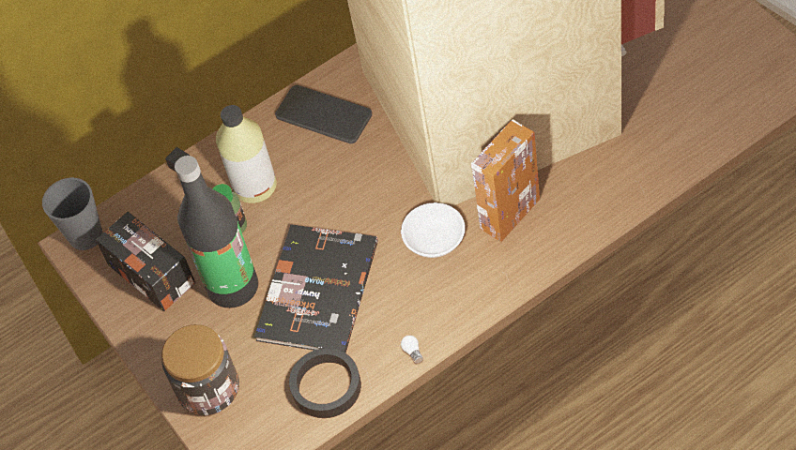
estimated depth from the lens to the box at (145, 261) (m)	2.32
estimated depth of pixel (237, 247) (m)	2.25
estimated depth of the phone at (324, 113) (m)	2.51
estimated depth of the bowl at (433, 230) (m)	2.37
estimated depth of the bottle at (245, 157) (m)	2.35
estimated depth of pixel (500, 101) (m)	2.25
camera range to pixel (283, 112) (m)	2.52
